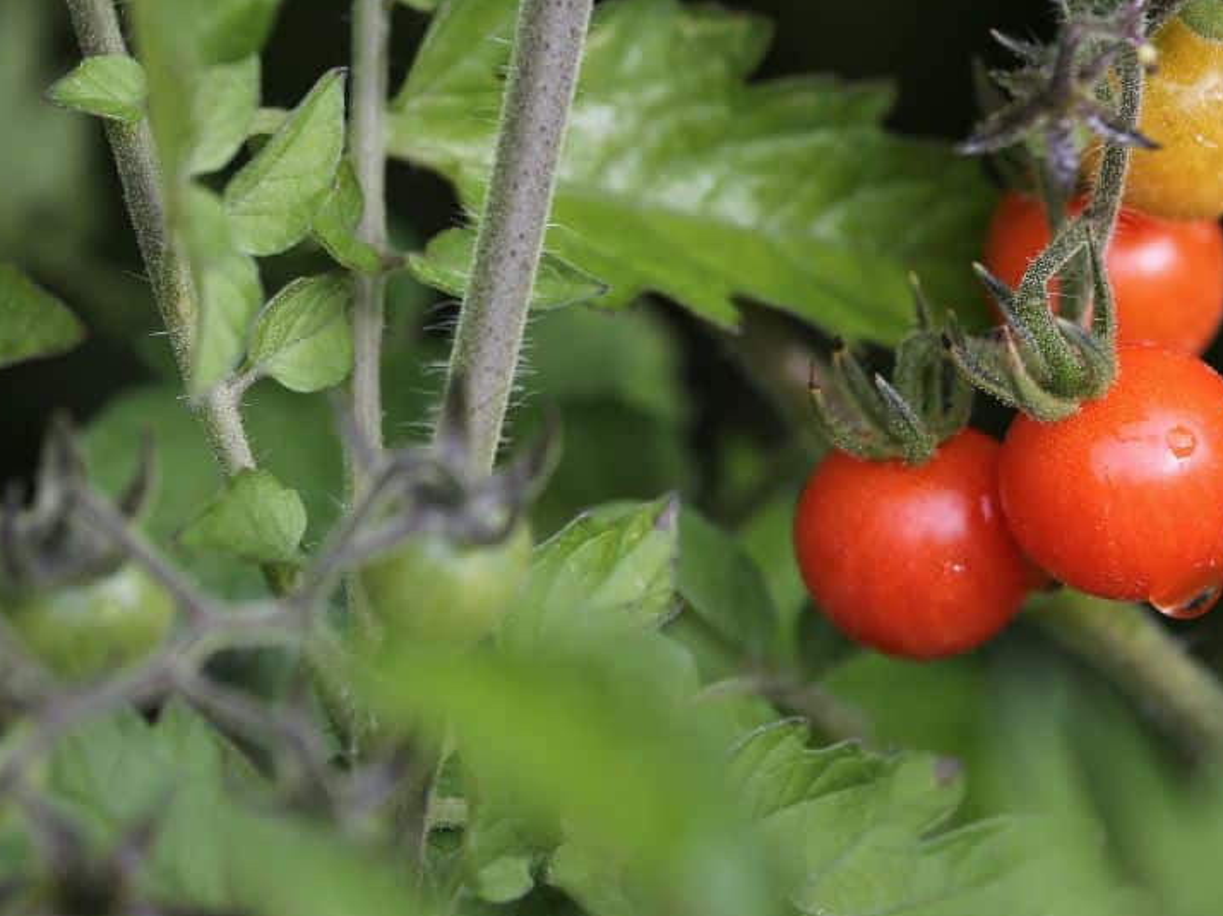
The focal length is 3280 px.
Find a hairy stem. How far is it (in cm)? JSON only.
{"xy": [370, 36], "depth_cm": 29.0}
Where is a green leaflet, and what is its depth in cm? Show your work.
Location: (708, 166)
Edge pixels: (415, 59), (970, 261)
Size in the image = √((970 - 415)² + (261 - 59)²) = 591 px
True size ≈ 5.6 cm
Depth = focal length × true size / size in the image = 3280 × 5.6 / 591 = 31.1 cm
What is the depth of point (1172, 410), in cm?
27.3
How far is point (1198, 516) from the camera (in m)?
0.27
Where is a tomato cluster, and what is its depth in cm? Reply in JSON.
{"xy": [1109, 451], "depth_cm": 27.1}
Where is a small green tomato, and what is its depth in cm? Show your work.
Location: (446, 588)
Edge pixels: (372, 605), (528, 567)
Size in the image = √((528 - 372)² + (605 - 567)²) = 161 px
True size ≈ 1.1 cm
Depth = focal length × true size / size in the image = 3280 × 1.1 / 161 = 22.4 cm
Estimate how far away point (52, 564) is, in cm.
21.4
